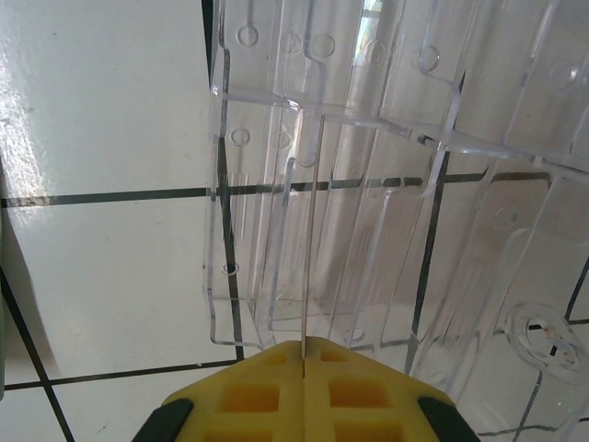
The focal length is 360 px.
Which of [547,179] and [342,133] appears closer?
[342,133]

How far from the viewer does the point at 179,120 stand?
0.464 ft

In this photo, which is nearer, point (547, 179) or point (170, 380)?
point (547, 179)

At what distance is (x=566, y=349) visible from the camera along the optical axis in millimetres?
237

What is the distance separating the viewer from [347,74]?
14.2 cm

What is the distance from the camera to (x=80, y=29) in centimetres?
12.4

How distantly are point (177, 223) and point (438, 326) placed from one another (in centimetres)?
15.6

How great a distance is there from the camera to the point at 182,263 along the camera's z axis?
16.9cm

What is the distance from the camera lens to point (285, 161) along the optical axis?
15.4 cm

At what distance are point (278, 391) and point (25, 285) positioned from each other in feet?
0.497

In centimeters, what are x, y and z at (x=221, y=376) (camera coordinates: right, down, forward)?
(-1.4, 3.0, 7.1)

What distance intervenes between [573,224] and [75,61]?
0.798ft

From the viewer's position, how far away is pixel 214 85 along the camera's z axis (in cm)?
13.8

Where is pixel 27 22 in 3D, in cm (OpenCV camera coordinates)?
(-9.0, -6.8, 12.1)

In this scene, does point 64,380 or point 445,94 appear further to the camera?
point 64,380

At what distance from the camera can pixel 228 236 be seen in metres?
0.166

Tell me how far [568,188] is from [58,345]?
267 millimetres

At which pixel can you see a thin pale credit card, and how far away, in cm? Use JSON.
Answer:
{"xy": [309, 240], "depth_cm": 16.8}
